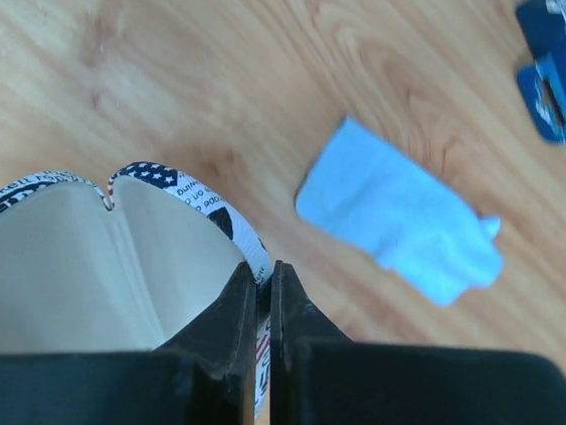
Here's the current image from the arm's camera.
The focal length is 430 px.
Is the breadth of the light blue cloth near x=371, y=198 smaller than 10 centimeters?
Yep.

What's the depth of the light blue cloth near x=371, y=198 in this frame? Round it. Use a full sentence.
In this image, the depth of the light blue cloth near x=371, y=198 is roughly 25 centimeters.

